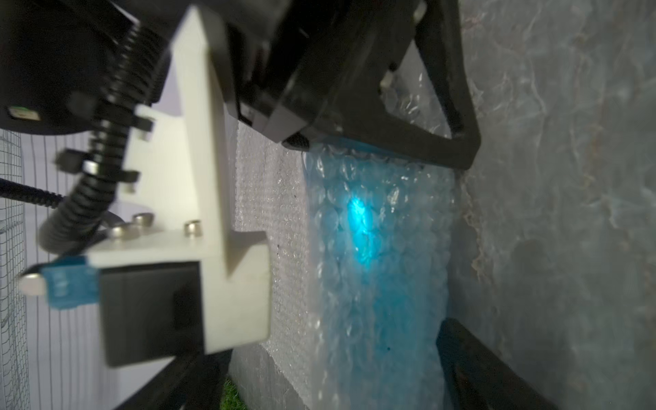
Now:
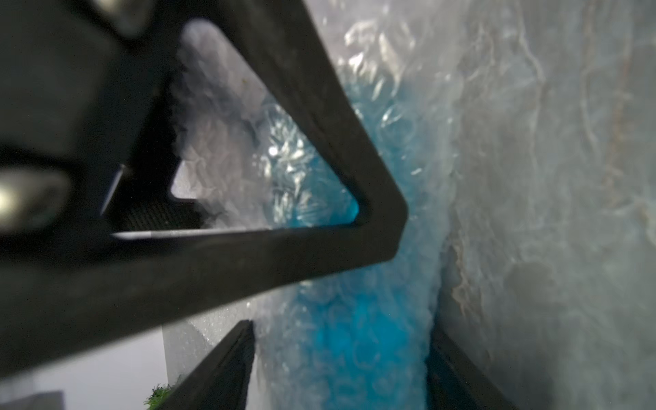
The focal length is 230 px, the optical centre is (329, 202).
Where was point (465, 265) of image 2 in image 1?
[482, 242]
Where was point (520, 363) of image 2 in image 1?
[519, 314]
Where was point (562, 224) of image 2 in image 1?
[554, 213]
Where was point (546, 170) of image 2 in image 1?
[545, 175]
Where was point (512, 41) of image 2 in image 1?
[526, 86]
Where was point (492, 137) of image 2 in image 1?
[508, 150]
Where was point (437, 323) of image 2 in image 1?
[458, 286]
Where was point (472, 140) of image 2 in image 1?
[494, 151]
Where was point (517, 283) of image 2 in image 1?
[520, 255]
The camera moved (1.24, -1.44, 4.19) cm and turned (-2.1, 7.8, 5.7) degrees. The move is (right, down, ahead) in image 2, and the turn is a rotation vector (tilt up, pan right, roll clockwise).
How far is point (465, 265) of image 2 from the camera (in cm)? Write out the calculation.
In image 1: (482, 242)
Lens distortion: small
Without the rotation = (482, 242) rotated by (2.1, -7.8, -5.7) degrees = (442, 218)
Disparity in y = 218 − 265 = -47 px
Pixels from centre = 218 − 202 = 16 px
Depth = (focal length × move down − pixels from centre × move ahead) / disparity = (230 × (-1.44) − 16 × 4.19) / (-47) = (-331.2 − 67.04) / (-47) = -398.24 / (-47) = 8.5 cm
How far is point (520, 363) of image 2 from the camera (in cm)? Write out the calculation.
In image 1: (519, 314)
Lens distortion: small, but non-square pixels can throw off triangulation
Depth by eye ≈ 7.8 cm
